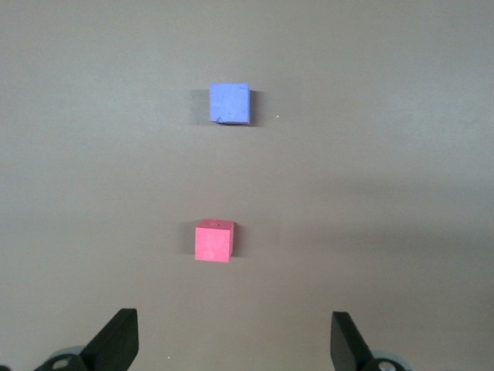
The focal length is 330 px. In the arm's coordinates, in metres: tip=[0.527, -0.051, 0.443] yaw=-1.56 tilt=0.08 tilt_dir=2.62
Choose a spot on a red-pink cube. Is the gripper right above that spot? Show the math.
Red-pink cube: at (214, 240)
Where the gripper would land: (259, 201)
Gap right in the picture ≈ -0.078 m
Gap up in the picture ≈ -0.060 m
Picture right, in the arm's axes = (cos(yaw), sin(yaw)) = (cos(-1.56), sin(-1.56)) = (0.011, -1.000)
Picture up, in the arm's axes = (-sin(yaw), cos(yaw)) = (1.000, 0.011)
Move = gap right × picture right + gap up × picture up = -0.078 × (0.011, -1.000) + (-0.060) × (1.000, 0.011) = (-0.061, 0.077) m
Goal = tip + move = (0.527, -0.051) + (-0.061, 0.077) = (0.466, 0.026) m
Distance to move = √((-0.061)² + 0.077²) = 0.098 m
Lined up (within 0.02 m)? 0.098 ≥ 0.02, so no
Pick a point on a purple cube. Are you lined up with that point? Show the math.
Purple cube: at (228, 103)
Where the gripper would land: (259, 201)
Gap right in the picture ≈ -0.044 m
Gap up in the picture ≈ 0.166 m
Picture right, in the arm's axes = (cos(yaw), sin(yaw)) = (cos(-1.56), sin(-1.56)) = (0.011, -1.000)
Picture up, in the arm's axes = (-sin(yaw), cos(yaw)) = (1.000, 0.011)
Move = gap right × picture right + gap up × picture up = -0.044 × (0.011, -1.000) + 0.166 × (1.000, 0.011) = (0.166, 0.046) m
Goal = tip + move = (0.527, -0.051) + (0.166, 0.046) = (0.693, -0.005) m
Distance to move = √(0.166² + 0.046²) = 0.172 m
Lined up (within 0.02 m)? 0.172 ≥ 0.02, so no
